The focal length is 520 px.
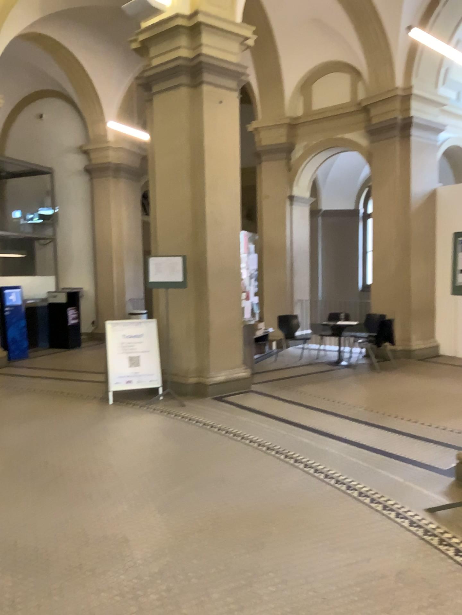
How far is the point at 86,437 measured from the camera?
4875mm

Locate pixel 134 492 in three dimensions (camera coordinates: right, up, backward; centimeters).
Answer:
(-69, -133, -367)

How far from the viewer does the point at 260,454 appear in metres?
4.42

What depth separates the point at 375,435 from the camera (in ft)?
15.9

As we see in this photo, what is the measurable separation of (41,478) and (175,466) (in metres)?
1.03

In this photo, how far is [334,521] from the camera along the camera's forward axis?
3215 millimetres

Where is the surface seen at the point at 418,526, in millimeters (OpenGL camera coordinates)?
(1138, -1345, -3141)

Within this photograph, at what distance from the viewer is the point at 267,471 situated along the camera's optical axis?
4.05m

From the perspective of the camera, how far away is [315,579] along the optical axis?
2.64 m

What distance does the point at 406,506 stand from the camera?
3.39 metres

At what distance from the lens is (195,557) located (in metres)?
2.85

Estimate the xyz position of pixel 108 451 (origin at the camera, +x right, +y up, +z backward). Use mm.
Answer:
(-1080, -1276, -4500)

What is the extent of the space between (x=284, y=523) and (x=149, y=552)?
84 centimetres

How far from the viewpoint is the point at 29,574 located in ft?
8.93
